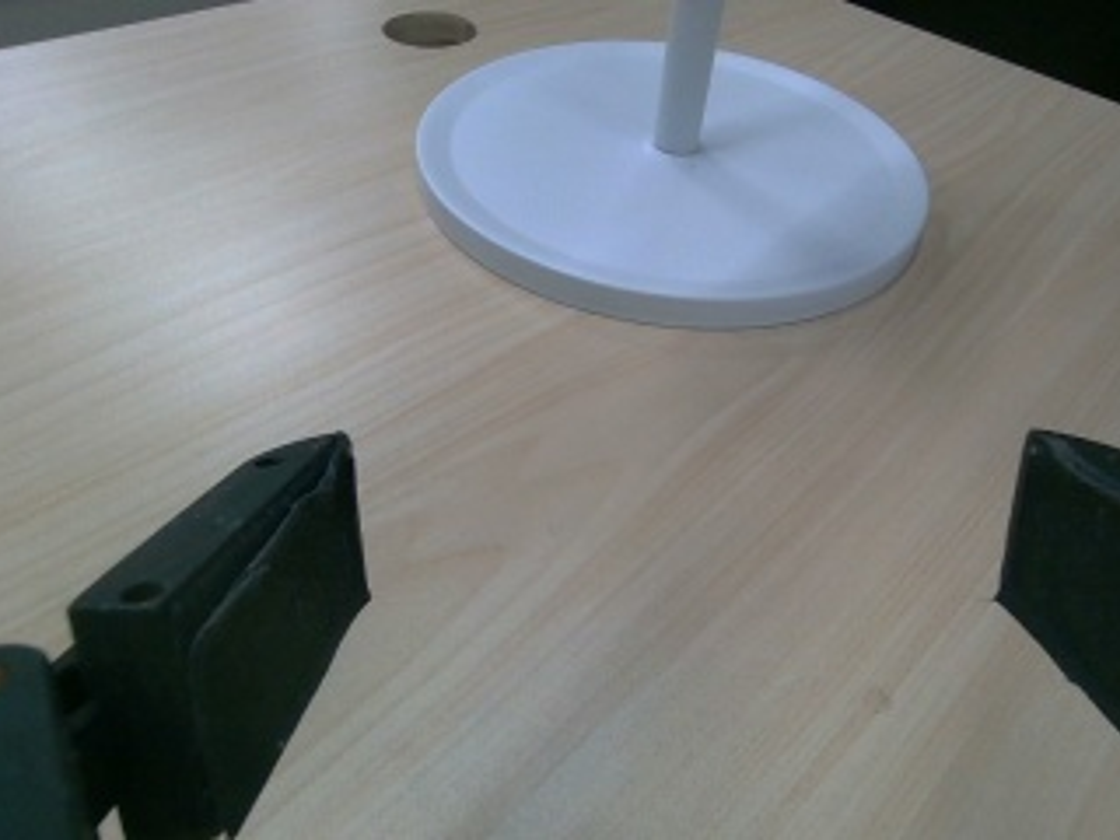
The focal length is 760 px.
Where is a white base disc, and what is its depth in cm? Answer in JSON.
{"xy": [754, 232], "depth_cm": 27.1}
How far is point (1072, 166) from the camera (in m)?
0.353
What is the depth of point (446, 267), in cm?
25.8
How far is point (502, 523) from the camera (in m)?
0.189
